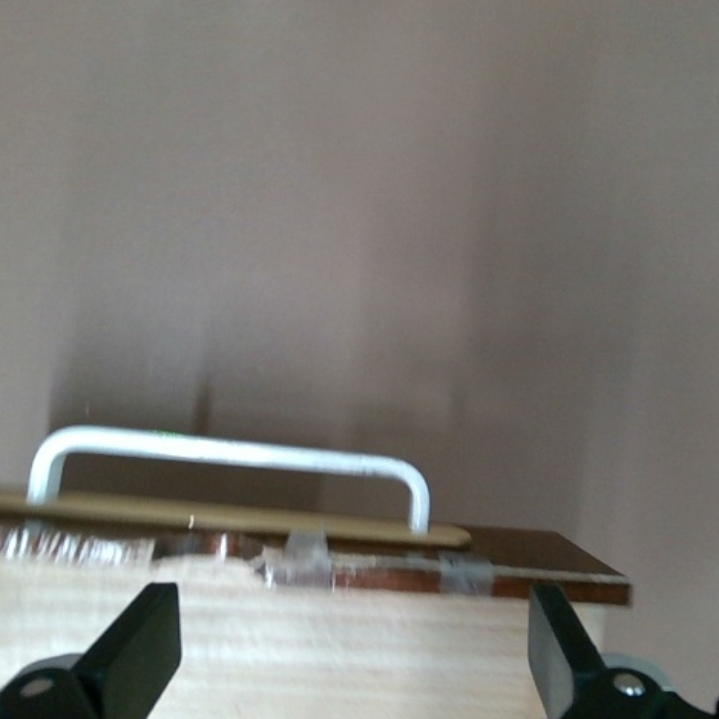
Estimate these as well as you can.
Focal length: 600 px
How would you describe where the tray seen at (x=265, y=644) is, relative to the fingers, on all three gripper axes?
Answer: left by 51 millimetres, down by 79 millimetres, forward by 116 millimetres
